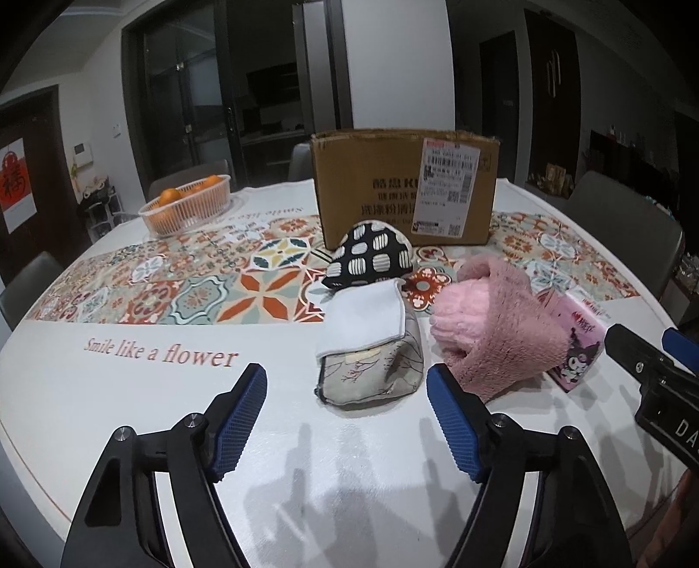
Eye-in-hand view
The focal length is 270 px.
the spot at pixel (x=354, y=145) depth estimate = 26.6 centimetres
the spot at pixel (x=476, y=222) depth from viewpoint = 32.0 centimetres
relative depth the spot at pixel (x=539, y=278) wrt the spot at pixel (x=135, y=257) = -17.4 centimetres
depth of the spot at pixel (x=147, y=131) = 126.5 centimetres
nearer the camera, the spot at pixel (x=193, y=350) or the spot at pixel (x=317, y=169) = the spot at pixel (x=193, y=350)
